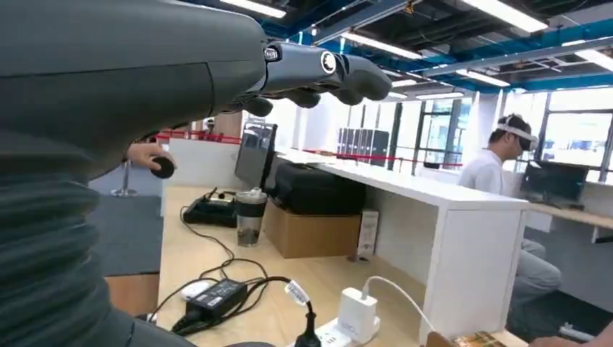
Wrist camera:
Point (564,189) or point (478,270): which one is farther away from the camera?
Point (564,189)
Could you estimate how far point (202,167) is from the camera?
Around 1.46 m
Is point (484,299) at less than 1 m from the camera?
Yes
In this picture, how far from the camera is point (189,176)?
Around 1.44 m
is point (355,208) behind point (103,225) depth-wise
No
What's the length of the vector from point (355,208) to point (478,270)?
Around 0.38 m
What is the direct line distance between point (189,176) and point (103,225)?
Around 0.97 m
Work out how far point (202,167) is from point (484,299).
Around 1.25 m
